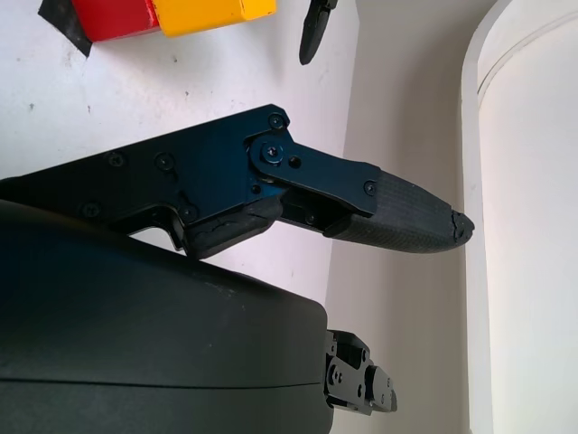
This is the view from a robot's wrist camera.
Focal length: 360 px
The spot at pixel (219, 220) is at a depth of 3.3 inches.
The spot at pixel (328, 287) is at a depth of 31.2 inches.
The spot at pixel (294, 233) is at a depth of 20.8 inches.
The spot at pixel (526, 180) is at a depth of 32.0 inches.
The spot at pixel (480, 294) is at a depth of 23.8 inches.
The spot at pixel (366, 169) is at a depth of 3.8 inches.
